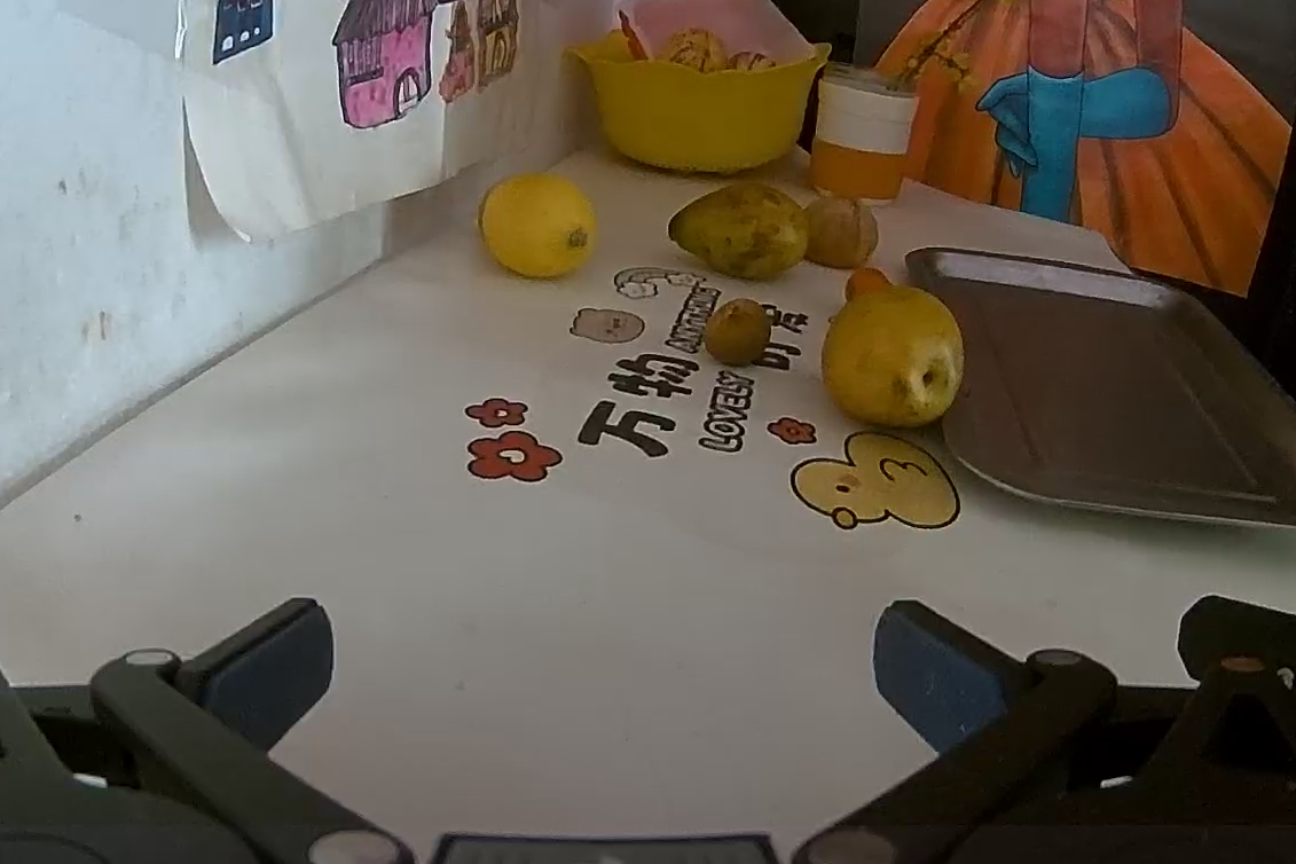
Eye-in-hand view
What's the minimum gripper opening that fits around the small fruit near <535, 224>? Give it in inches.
2.3 in
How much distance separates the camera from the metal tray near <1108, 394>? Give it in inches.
14.4 in
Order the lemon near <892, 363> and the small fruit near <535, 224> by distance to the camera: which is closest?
the lemon
